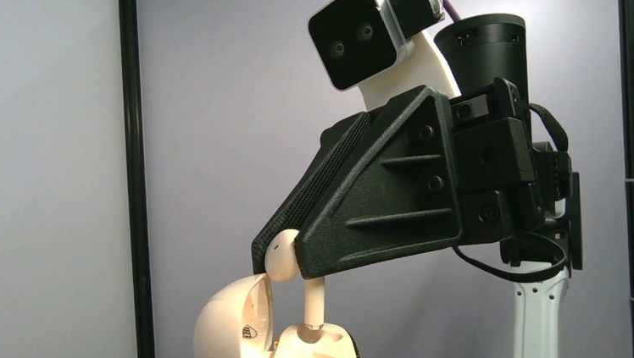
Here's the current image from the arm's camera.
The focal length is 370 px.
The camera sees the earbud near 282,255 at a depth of twelve centimetres.
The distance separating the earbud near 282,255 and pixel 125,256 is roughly eighty-seven centimetres.
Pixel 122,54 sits eighty-eight centimetres from the camera.
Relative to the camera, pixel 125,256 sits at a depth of eighty-five centimetres.
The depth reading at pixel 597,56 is sixty-five centimetres.
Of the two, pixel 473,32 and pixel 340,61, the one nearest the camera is pixel 340,61.
